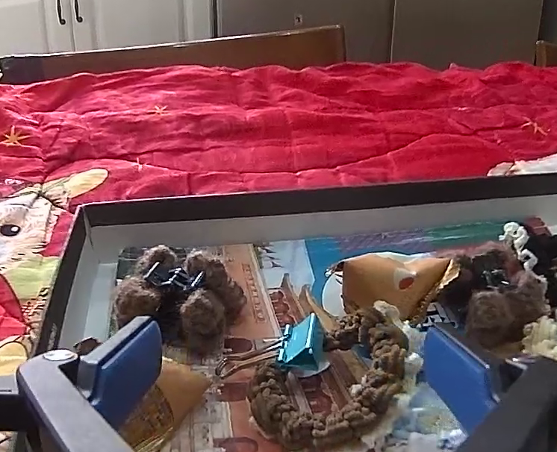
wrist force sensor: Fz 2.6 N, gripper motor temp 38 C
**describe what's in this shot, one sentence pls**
A gripper with blue pads is over a shallow dark-rimmed box holding brown fuzzy and braided items, orange packets and a blue binder clip, on a red patterned cloth.

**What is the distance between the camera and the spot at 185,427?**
21.7 cm

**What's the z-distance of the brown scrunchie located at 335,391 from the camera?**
22.1 cm

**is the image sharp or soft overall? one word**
Soft

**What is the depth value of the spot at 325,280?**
29.5 cm

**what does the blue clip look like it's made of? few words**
Painted metal, with bare wire handles

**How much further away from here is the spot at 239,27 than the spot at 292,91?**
81.3 cm

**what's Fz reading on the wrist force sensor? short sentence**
Fz is reading 2.6 N.

